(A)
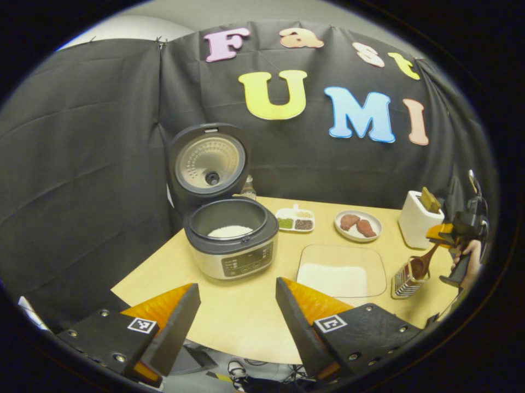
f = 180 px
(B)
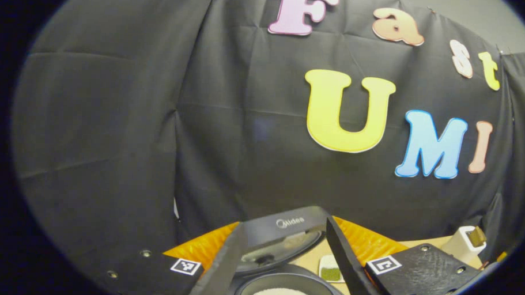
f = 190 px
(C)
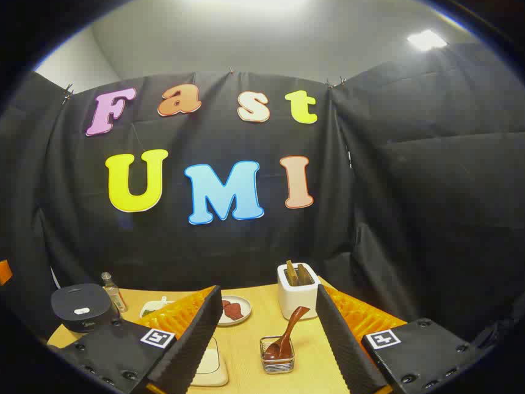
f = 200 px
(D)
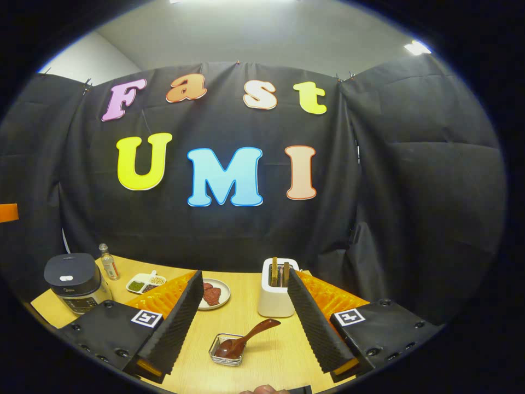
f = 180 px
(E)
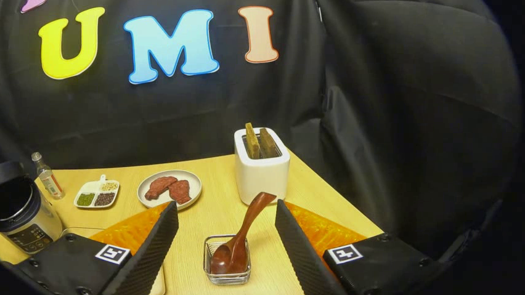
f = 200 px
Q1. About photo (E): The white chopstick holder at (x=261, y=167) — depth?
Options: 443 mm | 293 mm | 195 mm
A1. 443 mm

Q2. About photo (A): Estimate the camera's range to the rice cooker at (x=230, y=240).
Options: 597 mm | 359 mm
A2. 359 mm

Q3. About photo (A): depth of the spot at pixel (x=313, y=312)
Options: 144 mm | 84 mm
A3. 84 mm

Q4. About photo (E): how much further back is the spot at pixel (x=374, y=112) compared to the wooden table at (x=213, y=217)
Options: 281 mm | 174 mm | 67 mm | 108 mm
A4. 281 mm

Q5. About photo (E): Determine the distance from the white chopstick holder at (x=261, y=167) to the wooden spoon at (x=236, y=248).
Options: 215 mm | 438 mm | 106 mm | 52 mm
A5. 215 mm

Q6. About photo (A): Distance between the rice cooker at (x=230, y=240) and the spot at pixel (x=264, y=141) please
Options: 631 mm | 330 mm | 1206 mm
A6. 631 mm

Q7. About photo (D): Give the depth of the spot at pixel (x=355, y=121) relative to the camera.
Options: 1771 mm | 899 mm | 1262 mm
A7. 899 mm

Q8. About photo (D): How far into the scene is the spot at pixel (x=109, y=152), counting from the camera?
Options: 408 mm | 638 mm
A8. 638 mm

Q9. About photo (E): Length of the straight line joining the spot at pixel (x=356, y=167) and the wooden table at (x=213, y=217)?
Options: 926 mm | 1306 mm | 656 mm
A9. 656 mm

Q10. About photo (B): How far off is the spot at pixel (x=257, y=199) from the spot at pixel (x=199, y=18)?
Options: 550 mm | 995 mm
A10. 995 mm

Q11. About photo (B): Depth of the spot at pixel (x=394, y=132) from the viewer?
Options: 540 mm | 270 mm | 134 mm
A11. 540 mm

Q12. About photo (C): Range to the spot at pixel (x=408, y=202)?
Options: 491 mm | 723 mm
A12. 723 mm

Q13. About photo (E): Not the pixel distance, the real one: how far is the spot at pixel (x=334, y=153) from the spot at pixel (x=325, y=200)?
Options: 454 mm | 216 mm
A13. 454 mm

